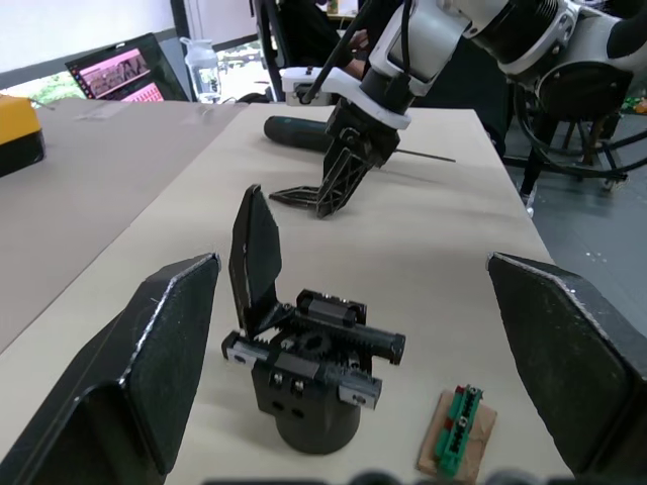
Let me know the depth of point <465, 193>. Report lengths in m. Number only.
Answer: 0.431
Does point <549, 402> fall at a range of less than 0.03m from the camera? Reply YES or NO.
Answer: NO
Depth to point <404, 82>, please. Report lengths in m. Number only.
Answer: 0.348
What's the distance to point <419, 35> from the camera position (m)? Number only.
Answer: 0.326
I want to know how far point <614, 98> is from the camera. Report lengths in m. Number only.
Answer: 0.317
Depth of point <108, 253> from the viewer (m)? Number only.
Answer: 0.353
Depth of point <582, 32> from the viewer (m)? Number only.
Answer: 0.315
